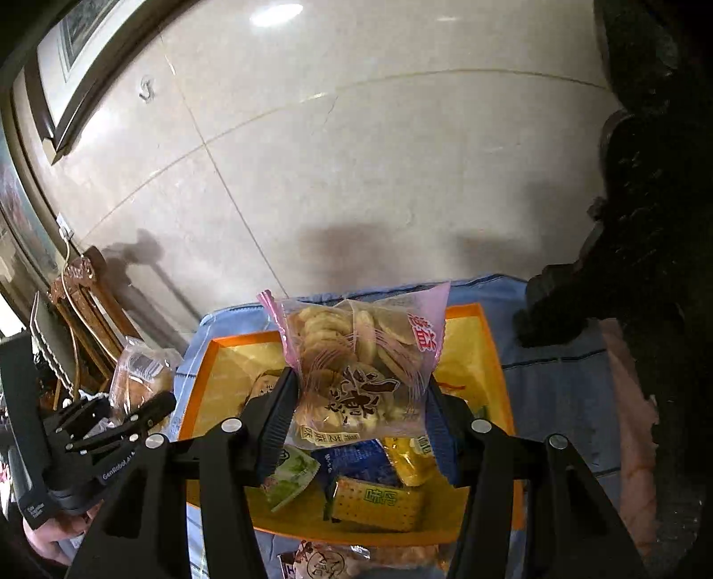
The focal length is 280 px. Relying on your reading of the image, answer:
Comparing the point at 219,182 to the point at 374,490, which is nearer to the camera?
the point at 374,490

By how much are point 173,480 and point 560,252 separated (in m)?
0.45

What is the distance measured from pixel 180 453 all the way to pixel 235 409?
1.041ft

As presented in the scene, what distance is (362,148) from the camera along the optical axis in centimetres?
27.2

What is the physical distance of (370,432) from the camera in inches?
4.10

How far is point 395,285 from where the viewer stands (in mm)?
418

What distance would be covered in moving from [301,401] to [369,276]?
1.056 feet

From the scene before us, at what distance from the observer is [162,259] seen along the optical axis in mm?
462

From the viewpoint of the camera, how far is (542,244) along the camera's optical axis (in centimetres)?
31.0

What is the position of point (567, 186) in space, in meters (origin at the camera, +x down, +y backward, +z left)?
(-0.141, -0.241, -0.260)

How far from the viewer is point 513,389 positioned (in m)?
0.28

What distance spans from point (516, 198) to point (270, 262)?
37.0cm

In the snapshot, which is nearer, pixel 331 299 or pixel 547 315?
pixel 547 315

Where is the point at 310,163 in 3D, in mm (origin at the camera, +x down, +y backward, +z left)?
(-164, -294, 55)

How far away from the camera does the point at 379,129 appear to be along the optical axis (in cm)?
25.3

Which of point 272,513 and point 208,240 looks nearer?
point 272,513

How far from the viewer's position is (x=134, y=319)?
0.71 meters

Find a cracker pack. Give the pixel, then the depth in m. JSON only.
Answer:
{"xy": [379, 503], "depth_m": 0.205}
